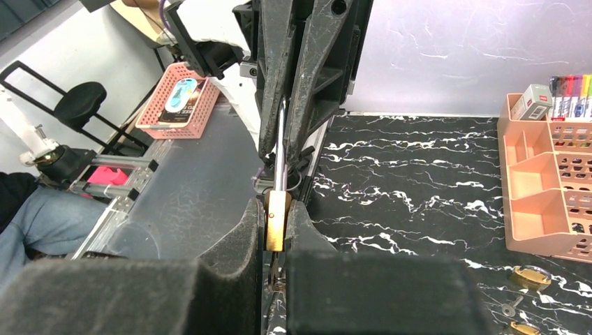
Do you think the point at column 187, row 181 or the point at column 148, row 315 is closer to the camera? Reply in plain English.
Closer: the point at column 148, row 315

which of the point at column 72, row 139 and the point at column 227, row 131 does the camera see from farther away
Reply in plain English.
The point at column 72, row 139 is deeper.

Depth estimate for the point at column 513, row 306, please. Reply in plain English.
Around 49.0 cm.

The point at column 45, row 146: how much farther than the point at column 526, row 142? Reply in plain English.
Just about 30.8 cm.

What is the direct line distance between the point at column 72, row 139 and the point at column 513, row 306? Reply in plain English.
roughly 242.6 cm

What is the distance between the point at column 187, row 181 and the point at column 526, row 142, measured point to point? Reply in plain English.
Just about 82.7 cm.

